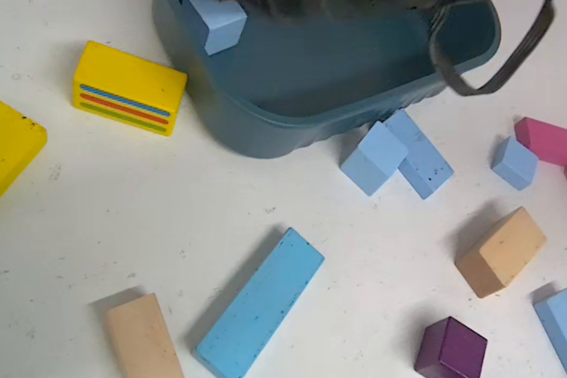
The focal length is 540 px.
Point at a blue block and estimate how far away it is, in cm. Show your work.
Position in the image: (235, 341)
Edge pixels: (212, 372), (307, 242)
Span in pixels = √((307 - 212)² + (372 - 242)²) = 161 px
Physical span ≈ 8.6 cm
Depth = focal length · physical span / span in pixels = 540 · 8.6 / 161 = 28.8 cm
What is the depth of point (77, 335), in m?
0.27
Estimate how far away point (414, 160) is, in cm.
39.0
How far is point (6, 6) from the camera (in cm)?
32.6
